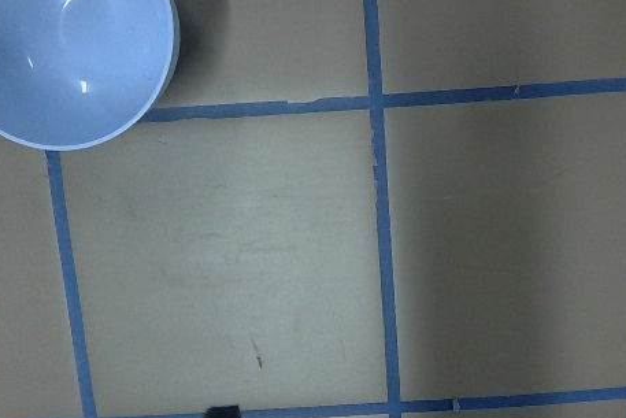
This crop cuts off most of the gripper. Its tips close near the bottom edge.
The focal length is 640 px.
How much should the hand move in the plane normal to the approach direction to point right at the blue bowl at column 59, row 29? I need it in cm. You'd move 24.1 cm left and 13.6 cm up.
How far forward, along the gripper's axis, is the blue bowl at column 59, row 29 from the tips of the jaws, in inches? About 11.9 in along the axis.
